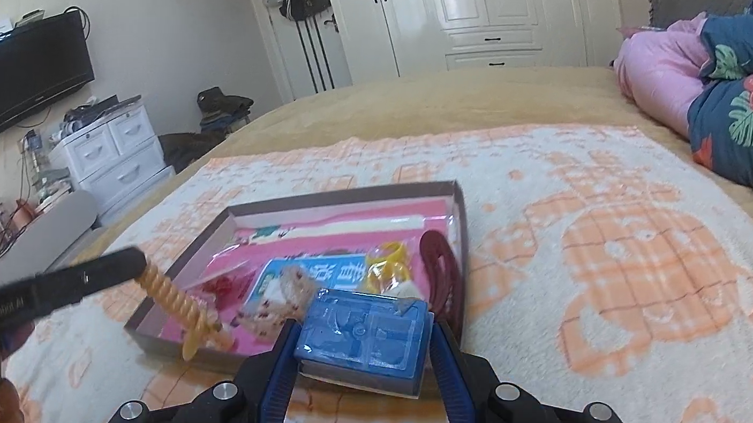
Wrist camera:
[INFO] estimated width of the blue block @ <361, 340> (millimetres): 42
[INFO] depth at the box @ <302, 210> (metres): 0.396
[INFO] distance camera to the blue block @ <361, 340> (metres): 0.100
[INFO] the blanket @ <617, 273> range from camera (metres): 0.215
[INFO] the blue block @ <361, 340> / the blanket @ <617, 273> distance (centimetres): 24.0
